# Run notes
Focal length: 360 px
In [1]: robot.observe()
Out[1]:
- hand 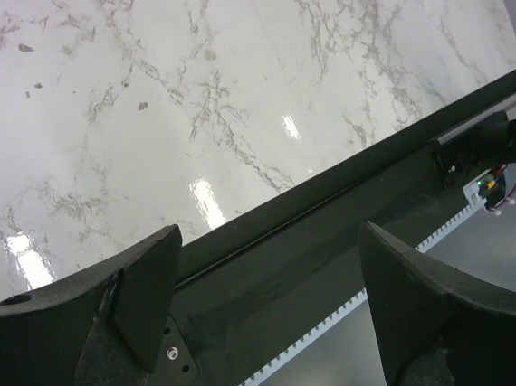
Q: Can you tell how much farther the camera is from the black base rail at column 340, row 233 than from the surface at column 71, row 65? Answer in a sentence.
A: Depth difference is 3.9 in.
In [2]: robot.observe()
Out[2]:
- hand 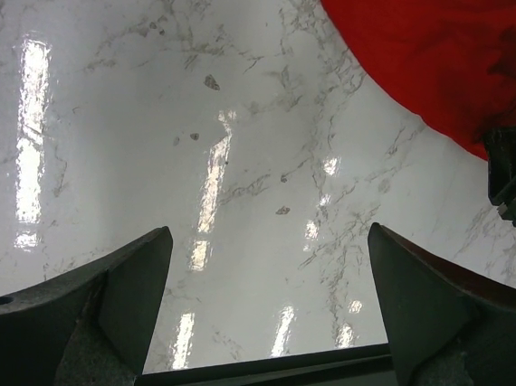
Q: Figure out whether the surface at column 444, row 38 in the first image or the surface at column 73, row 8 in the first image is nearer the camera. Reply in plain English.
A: The surface at column 73, row 8 in the first image, I think.
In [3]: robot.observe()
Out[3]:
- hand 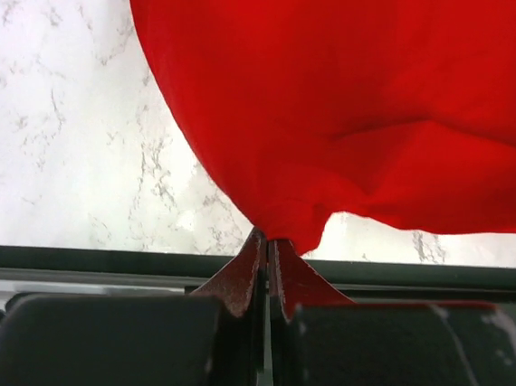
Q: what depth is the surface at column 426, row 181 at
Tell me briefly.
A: 10.7 in or so.
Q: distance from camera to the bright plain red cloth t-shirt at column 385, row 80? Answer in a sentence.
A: It's roughly 10.1 in from the lens.
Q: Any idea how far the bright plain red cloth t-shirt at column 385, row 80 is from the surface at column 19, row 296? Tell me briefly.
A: ~13.8 in
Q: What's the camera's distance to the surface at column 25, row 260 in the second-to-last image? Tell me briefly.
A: About 8.2 in from the camera.
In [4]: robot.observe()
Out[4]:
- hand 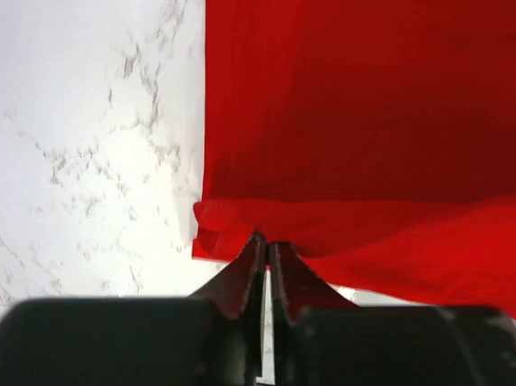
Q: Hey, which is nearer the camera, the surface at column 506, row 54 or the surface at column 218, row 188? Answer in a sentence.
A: The surface at column 506, row 54 is closest.
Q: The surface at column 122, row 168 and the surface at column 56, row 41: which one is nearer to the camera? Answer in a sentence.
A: That's the surface at column 56, row 41.
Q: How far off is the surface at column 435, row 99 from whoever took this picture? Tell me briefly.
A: Somewhere near 7.1 in.
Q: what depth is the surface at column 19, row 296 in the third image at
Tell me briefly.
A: Estimated at 12.4 in.
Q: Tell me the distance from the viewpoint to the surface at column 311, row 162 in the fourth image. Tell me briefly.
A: Depth: 8.1 in.
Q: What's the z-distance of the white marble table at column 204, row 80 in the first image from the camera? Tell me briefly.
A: About 14.7 in.
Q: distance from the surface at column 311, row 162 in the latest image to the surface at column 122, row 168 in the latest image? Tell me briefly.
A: Straight line: 4.7 in.
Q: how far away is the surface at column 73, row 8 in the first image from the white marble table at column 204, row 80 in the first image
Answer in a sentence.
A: That's roughly 5.2 in.
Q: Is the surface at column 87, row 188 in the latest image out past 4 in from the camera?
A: Yes
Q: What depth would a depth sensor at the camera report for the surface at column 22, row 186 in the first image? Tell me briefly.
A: Approximately 11.8 in.
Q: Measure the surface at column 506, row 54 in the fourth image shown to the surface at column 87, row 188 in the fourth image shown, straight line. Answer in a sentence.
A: The distance is about 10.1 in.
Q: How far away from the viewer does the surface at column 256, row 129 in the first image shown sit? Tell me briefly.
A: Approximately 15.5 in.
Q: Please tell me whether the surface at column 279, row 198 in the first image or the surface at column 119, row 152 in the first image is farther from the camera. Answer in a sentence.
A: It's the surface at column 279, row 198 in the first image.
